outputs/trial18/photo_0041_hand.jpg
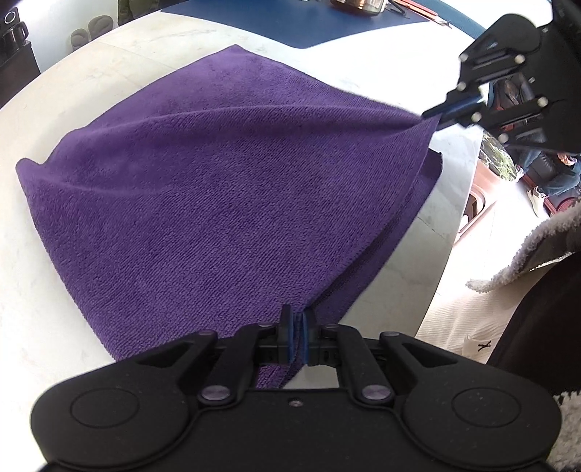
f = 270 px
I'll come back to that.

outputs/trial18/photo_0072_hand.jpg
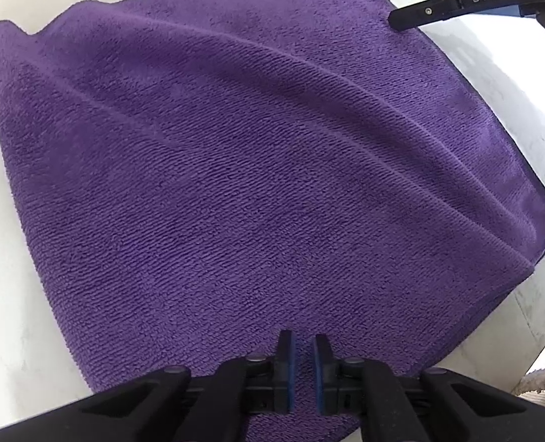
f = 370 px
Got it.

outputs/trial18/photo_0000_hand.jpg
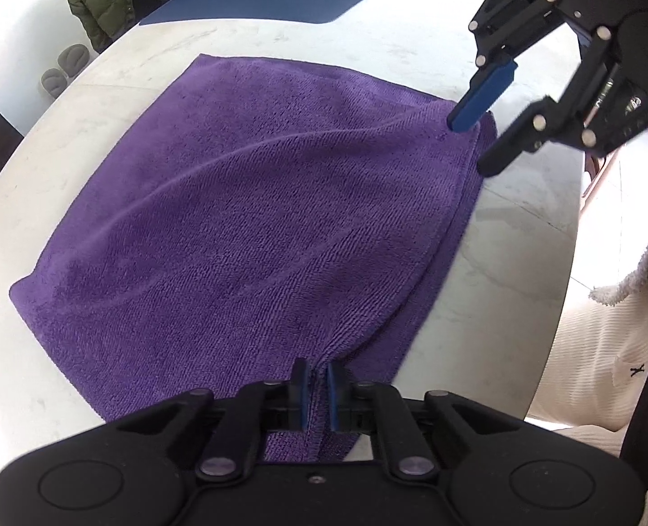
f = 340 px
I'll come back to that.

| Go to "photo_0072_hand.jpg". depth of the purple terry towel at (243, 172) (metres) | 0.185 |
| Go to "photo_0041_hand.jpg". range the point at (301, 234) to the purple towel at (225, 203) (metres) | 0.054 |
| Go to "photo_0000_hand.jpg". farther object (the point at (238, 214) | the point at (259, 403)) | point at (238, 214) |
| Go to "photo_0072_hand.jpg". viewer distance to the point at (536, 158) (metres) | 0.267 |
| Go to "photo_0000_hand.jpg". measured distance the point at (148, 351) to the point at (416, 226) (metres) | 0.180 |
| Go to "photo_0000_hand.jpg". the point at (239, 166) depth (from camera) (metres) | 0.216 |
